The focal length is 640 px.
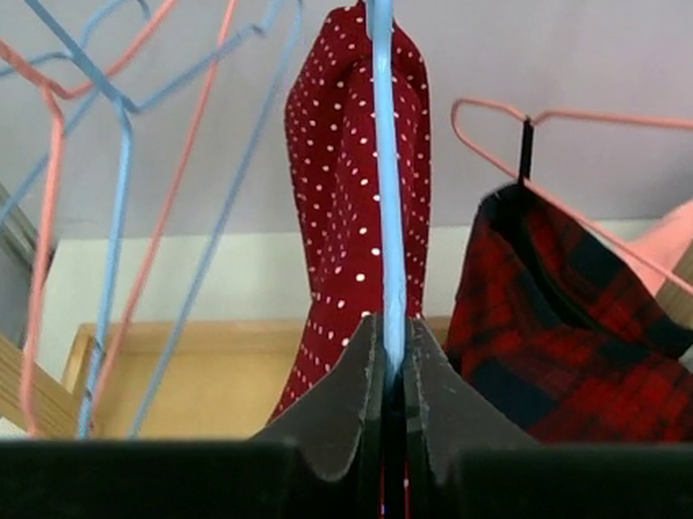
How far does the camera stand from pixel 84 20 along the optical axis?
22.92 inches

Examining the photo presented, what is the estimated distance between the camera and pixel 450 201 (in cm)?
78.7

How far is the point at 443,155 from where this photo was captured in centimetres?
72.1

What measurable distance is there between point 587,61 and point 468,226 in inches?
10.97

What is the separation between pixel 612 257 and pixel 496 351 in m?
0.111

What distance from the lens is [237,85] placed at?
2.098 ft

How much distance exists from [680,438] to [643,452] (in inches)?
18.42

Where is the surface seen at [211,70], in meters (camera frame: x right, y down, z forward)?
(-0.128, -0.182, 0.624)

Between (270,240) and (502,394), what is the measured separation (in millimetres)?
431

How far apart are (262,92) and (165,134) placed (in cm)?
12.2

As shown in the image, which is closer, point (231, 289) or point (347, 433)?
point (347, 433)

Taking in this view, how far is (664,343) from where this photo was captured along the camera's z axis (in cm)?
42.5

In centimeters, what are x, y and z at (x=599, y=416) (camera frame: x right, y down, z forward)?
(18.9, 11.8, 46.1)

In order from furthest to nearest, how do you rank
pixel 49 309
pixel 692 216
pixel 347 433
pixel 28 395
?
pixel 49 309 → pixel 692 216 → pixel 28 395 → pixel 347 433

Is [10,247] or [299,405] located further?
[10,247]

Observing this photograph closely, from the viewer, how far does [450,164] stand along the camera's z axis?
0.731m

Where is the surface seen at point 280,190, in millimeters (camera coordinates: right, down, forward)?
(-77, -83, 770)

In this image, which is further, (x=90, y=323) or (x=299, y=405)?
(x=90, y=323)

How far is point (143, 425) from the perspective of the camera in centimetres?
69.1

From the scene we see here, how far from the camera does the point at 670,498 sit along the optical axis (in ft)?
0.103

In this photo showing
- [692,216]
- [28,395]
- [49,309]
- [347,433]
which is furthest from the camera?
[49,309]

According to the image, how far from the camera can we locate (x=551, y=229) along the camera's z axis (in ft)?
1.369

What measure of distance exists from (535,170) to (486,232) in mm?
347
